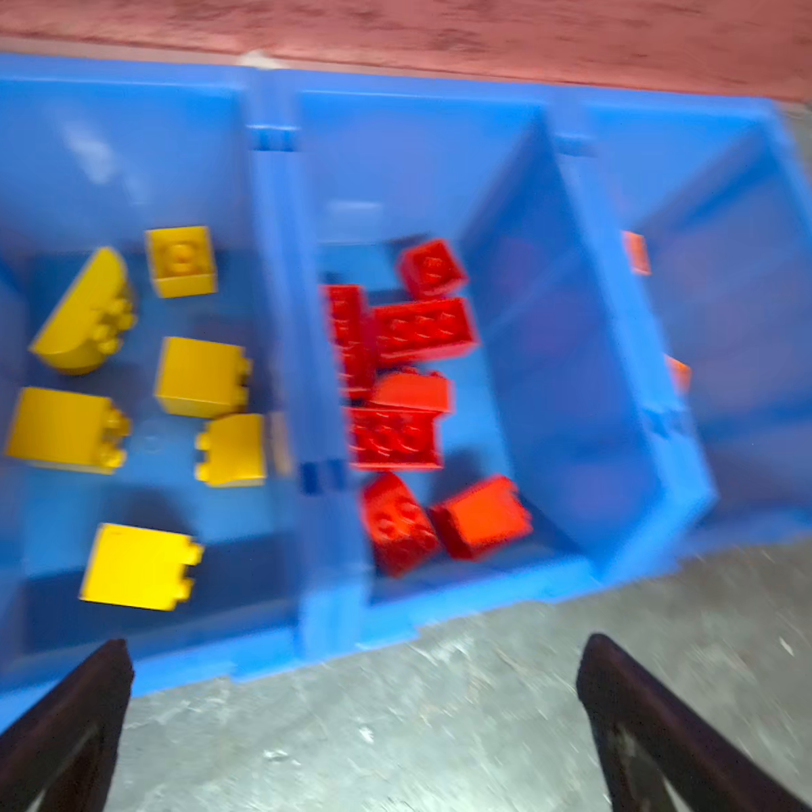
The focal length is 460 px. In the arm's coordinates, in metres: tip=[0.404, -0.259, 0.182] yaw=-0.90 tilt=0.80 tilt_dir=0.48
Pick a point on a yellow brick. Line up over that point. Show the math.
Yellow brick: pixel (69, 430)
Spot straight below the gripper: (307, 621)
Offset right in the picture ≈ -0.111 m
Offset up in the picture ≈ 0.077 m
Picture right, in the arm's axes = (cos(yaw), sin(yaw)) = (cos(-0.90), sin(-0.90)) = (0.622, -0.783)
Picture up, in the arm's axes = (-sin(yaw), cos(yaw)) = (0.783, 0.622)
Move = offset right * picture right + offset up * picture up = -0.111 * (0.622, -0.783) + 0.077 * (0.783, 0.622) = (-0.009, 0.135) m
New position = tip + move = (0.404, -0.259) + (-0.009, 0.135) = (0.395, -0.124) m
Length of the move = sqrt((-0.009)^2 + 0.135^2) = 0.135 m
Lined up before moving (within 0.02 m)? 0.135 >= 0.02, so no
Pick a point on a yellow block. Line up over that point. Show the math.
Yellow block: pixel (141, 559)
Spot straight below the gripper: (307, 621)
Offset right in the picture ≈ -0.071 m
Offset up in the picture ≈ 0.021 m
Picture right, in the arm's axes = (cos(yaw), sin(yaw)) = (cos(-0.90), sin(-0.90)) = (0.622, -0.783)
Picture up, in the arm's axes = (-sin(yaw), cos(yaw)) = (0.783, 0.622)
Move = offset right * picture right + offset up * picture up = -0.071 * (0.622, -0.783) + 0.021 * (0.783, 0.622) = (-0.028, 0.069) m
New position = tip + move = (0.404, -0.259) + (-0.028, 0.069) = (0.376, -0.190) m
Length of the move = sqrt((-0.028)^2 + 0.069^2) = 0.074 m
Lined up before moving (within 0.02 m)? 0.074 >= 0.02, so no
